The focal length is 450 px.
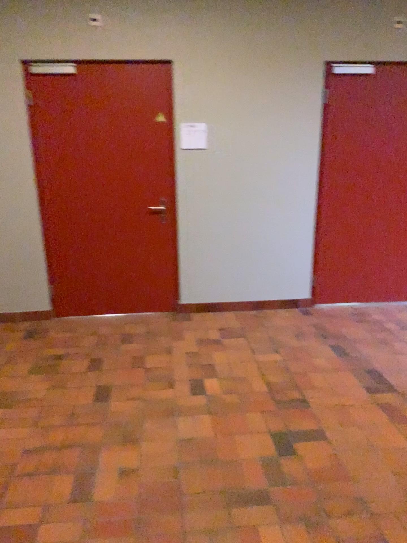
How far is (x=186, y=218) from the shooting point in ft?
13.2

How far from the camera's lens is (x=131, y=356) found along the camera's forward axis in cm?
340

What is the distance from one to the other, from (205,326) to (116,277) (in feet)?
3.09

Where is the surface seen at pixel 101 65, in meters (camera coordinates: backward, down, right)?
(-3.62, -1.60, -0.81)

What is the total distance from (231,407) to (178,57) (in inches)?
107

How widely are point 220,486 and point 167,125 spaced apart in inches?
111

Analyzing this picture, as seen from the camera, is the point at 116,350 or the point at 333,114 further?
the point at 333,114

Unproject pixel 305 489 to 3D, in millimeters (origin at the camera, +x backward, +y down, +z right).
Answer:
(-2090, 1038, 475)

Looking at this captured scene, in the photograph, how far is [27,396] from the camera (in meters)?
2.87

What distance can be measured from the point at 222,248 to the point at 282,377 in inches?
57.0

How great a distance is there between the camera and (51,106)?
367cm

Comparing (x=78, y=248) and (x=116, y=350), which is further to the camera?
(x=78, y=248)

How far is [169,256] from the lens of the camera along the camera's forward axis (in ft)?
13.6

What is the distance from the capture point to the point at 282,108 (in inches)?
151

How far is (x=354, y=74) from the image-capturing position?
384 centimetres

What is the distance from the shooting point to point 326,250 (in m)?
4.26

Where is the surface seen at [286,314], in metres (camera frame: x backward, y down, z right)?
(-4.17, 0.45, 0.77)

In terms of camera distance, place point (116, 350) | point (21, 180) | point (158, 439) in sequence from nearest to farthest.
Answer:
point (158, 439)
point (116, 350)
point (21, 180)

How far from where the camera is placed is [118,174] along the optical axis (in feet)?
12.8

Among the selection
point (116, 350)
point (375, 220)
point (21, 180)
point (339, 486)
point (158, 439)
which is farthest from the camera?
point (375, 220)

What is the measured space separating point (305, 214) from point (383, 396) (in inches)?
71.9

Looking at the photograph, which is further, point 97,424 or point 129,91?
point 129,91

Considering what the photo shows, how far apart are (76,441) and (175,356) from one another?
1.11m
